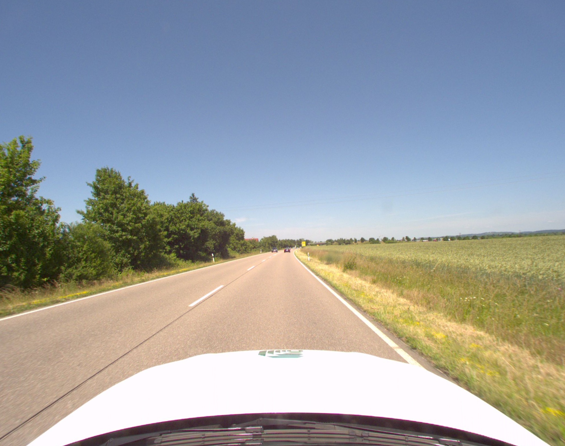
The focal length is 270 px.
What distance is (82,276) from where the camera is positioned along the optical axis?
13.6 meters

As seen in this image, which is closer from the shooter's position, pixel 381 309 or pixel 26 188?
pixel 381 309

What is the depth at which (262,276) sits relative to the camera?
14704 mm

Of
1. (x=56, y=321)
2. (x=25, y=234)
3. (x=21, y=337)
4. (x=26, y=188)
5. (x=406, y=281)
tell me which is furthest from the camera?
(x=26, y=188)

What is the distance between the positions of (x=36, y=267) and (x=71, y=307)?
637cm

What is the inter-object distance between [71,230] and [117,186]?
743cm

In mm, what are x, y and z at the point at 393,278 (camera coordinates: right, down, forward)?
(4866, 2403, 11939)

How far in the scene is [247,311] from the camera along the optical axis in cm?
645

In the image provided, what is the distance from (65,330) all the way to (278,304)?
184 inches

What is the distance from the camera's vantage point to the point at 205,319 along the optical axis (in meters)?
5.74

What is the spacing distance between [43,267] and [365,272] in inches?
619

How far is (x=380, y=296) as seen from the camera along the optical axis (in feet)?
27.9

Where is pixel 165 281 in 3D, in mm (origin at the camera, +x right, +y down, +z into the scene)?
(-5752, 2854, 13130)

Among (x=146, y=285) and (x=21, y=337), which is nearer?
(x=21, y=337)

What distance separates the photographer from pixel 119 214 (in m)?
19.2

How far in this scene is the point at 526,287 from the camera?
8.31 m

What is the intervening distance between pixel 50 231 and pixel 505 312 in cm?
1643

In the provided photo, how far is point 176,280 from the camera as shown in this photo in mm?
13681

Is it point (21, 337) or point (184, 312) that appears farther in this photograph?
point (184, 312)

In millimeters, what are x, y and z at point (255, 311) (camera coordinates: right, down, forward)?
(-639, 2110, 6417)

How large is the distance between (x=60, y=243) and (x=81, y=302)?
765 cm

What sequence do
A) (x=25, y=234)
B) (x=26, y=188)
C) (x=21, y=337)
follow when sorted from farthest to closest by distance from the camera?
(x=26, y=188) → (x=25, y=234) → (x=21, y=337)

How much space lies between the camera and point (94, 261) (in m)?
14.3
